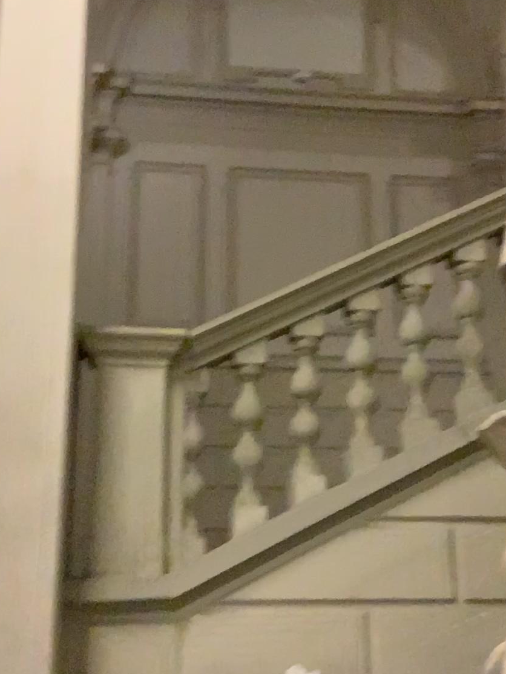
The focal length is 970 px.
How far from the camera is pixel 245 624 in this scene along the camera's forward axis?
3.46m

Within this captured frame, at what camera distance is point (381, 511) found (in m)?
3.62

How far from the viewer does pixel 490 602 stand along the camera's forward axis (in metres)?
3.57

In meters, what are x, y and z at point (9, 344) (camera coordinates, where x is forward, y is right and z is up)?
(3.25, -0.81, -0.02)

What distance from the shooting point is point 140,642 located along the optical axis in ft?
11.2

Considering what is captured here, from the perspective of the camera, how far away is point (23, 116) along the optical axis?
137 inches

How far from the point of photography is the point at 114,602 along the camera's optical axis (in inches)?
135

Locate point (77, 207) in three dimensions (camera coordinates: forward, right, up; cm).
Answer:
(361, -65, 48)

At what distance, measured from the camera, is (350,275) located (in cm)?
385

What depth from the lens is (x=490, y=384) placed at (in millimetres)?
3821

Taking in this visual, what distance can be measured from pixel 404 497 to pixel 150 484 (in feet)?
3.12

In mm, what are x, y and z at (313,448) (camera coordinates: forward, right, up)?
(3730, 233, -428)

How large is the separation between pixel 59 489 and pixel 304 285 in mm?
1262

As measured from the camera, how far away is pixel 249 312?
3803 millimetres
